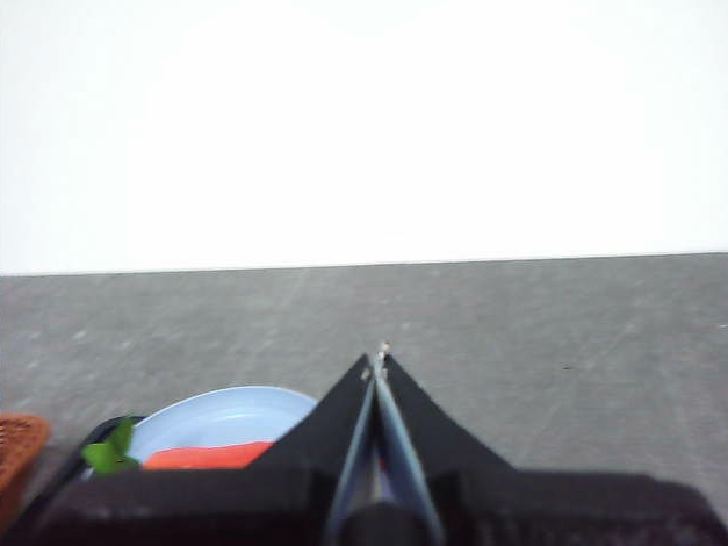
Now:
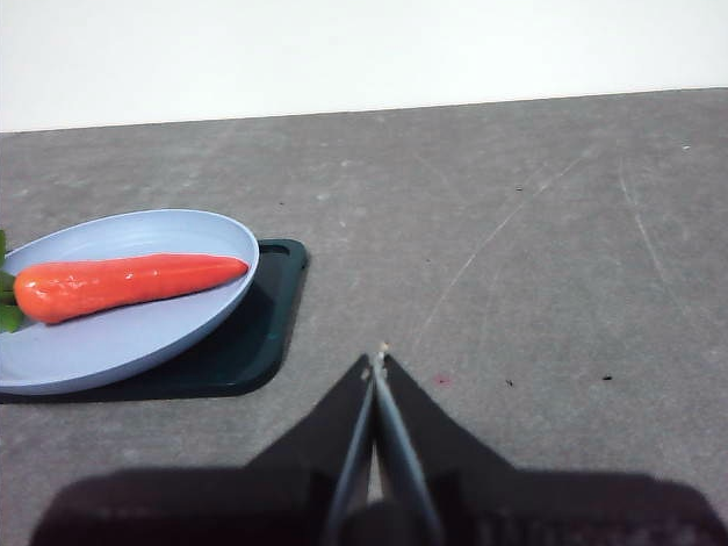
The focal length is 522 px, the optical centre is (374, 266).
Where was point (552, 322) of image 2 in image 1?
hidden
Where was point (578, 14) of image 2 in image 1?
[616, 188]
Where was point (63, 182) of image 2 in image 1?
[160, 335]
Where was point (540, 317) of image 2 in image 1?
hidden
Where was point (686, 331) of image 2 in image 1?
out of view
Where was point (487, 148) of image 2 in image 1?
[534, 314]
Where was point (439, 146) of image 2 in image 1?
[490, 310]
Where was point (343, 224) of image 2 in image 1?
hidden
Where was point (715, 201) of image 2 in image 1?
out of view
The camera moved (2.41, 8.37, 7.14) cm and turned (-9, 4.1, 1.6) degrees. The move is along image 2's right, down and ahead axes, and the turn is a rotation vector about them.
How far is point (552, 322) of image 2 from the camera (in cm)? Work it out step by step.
In image 1: hidden, so can't triangulate
Depth by eye ≈ 32.5 cm
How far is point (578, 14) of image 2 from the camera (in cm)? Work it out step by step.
In image 1: (616, 188)
Lens distortion: small
Corrected for the turn = (616, 188) rotated by (9, -4.1, -1.6) degrees = (577, 99)
Disparity in y = 99 − 14 = 85 px
Pixels from centre = 99 − 266 = -167 px
Depth = (focal length × move down − pixels from centre × move ahead) / disparity = (522 × 8.37 − (-167) × 7.14) / 85 = (4369.14 − (-1192.38)) / 85 = 5561.52 / 85 = 65.4 cm
